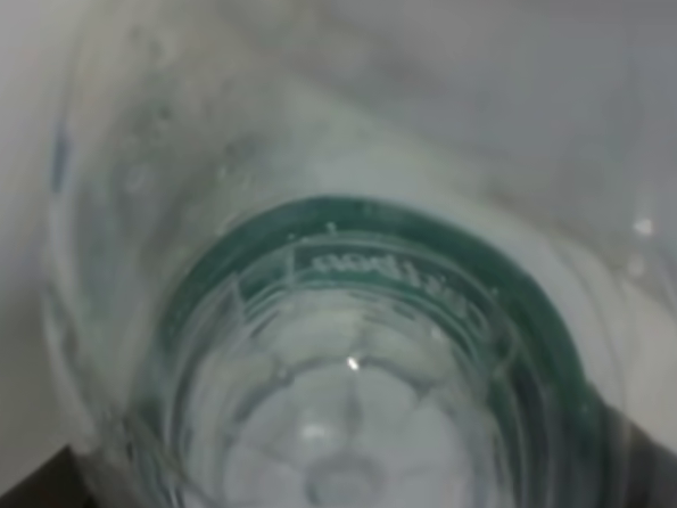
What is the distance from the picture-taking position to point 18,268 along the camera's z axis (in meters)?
0.267

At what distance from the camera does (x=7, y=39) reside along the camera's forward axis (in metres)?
0.324

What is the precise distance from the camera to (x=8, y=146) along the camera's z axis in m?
0.297

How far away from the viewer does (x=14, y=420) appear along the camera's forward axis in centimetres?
24.0
